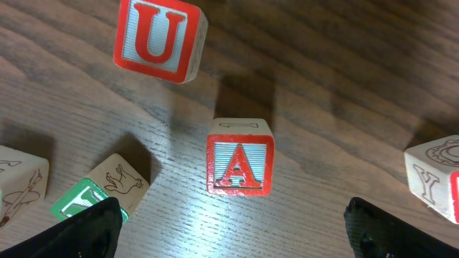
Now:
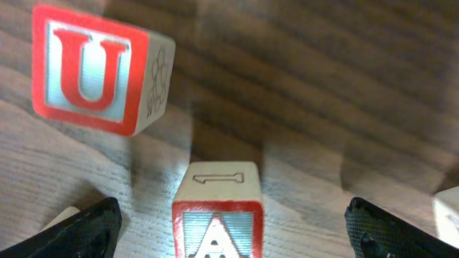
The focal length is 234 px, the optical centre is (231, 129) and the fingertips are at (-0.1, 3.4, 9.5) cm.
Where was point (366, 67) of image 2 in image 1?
[353, 46]
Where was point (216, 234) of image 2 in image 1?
[238, 162]
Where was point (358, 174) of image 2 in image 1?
[345, 131]
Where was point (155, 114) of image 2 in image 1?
[193, 74]
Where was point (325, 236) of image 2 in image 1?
[319, 183]
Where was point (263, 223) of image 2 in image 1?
[273, 154]
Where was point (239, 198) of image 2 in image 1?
[257, 133]
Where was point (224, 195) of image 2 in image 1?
[245, 132]
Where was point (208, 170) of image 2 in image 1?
[230, 121]
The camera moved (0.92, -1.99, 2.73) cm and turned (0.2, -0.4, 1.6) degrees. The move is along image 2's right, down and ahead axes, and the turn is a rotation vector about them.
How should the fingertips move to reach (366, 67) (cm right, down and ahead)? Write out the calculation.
Match in image 1: (353, 46)
Lens distortion: small
With the camera's turn undone = (353, 46) rotated by (-0.2, 0.4, -1.6) degrees = (353, 43)
Parallax in y = 43 - 67 = -24 px
Pixels from centre = 43 - 129 = -86 px
Depth = (focal length · move down - pixels from centre · move ahead) / parallax = (234 · (-1.99) - (-86) · 2.73) / (-24) = (-465.66 - (-234.78)) / (-24) = -230.88 / (-24) = 9.6 cm
Right of the camera = (x - centre x) · depth / focal length = (366 - 231) · 9.6 / 234 = 5.5 cm
Down from the camera = (y - centre y) · depth / focal length = (67 - 129) · 9.6 / 234 = -2.5 cm
From the fingertips = (right, down, depth) - fingertips = (5.5, -2.5, 9.6) - (-0.1, 3.4, 9.5) = (5.6, -5.9, 0.1) cm
Between the fingers? no
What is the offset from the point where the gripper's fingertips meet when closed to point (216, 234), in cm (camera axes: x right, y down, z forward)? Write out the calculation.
Match in image 1: (238, 162)
Lens distortion: small
With the camera's turn undone = (238, 162) rotated by (-0.2, 0.4, -1.6) degrees = (241, 163)
Parallax in y = 163 - 234 = -71 px
Pixels from centre = 163 - 129 = 34 px
Depth = (focal length · move down - pixels from centre · move ahead) / parallax = (234 · (-1.99) - 34 · 2.73) / (-71) = (-465.66 - 92.82) / (-71) = -558.48 / (-71) = 7.9 cm
Right of the camera = (x - centre x) · depth / focal length = (216 - 231) · 7.9 / 234 = -0.5 cm
Down from the camera = (y - centre y) · depth / focal length = (234 - 129) · 7.9 / 234 = 3.5 cm
From the fingertips = (right, down, depth) - fingertips = (-0.5, 3.5, 7.9) - (-0.1, 3.4, 9.5) = (-0.4, 0.1, -1.6) cm
Between the fingers? yes
